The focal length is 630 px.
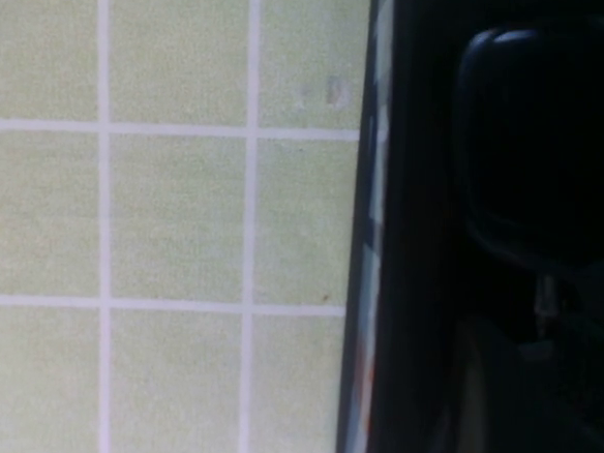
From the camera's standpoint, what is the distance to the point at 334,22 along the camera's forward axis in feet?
0.55

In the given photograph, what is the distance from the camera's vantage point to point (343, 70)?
16.8cm

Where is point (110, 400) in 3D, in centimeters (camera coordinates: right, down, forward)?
(-5.5, 5.0, 17.8)

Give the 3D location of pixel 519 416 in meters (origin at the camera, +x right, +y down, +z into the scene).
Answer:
(0.026, 0.023, 0.075)

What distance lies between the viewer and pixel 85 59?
169 millimetres

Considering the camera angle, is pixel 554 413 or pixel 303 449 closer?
pixel 554 413

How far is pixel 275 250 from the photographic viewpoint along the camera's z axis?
0.567 feet

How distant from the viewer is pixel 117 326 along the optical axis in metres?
0.18

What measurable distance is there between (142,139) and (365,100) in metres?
0.06

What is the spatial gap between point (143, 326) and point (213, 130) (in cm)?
5.8

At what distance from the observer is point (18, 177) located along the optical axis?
0.17 meters

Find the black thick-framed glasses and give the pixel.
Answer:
(537,152)

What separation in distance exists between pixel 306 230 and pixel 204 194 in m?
0.03

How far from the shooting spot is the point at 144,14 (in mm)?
168

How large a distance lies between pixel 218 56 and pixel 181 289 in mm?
64

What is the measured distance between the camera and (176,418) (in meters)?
0.18

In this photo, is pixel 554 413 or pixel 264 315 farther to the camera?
pixel 264 315
